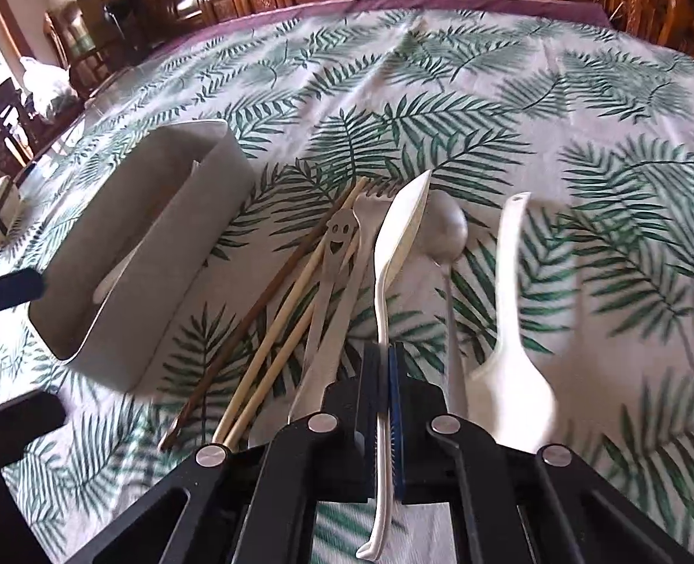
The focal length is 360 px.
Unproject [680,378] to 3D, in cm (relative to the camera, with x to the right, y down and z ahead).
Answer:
(17.3, 5.5, 12.1)

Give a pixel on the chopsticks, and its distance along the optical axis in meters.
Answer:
(281,315), 0.200 meters

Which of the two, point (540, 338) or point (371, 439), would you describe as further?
point (540, 338)

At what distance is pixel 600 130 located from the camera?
0.221 m

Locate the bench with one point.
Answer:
[669,15]

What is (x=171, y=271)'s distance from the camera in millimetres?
215

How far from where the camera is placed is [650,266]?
0.514 ft

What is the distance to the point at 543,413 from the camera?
0.122 m

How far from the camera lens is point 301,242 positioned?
23.0cm

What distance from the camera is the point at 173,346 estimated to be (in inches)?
8.34

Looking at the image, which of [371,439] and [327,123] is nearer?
[371,439]

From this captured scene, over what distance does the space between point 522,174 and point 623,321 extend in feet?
0.398

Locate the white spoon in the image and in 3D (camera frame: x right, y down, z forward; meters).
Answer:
(394,246), at (0.019, -0.014, 0.139)

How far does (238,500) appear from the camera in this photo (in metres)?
0.069

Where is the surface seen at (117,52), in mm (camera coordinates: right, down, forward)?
(-1192, -1108, 1227)

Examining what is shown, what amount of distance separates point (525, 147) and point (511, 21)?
12.30 inches

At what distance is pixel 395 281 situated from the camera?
0.197 meters

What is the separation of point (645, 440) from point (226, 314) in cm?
24.6

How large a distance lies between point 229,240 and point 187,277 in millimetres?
41

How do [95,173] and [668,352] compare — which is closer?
[668,352]
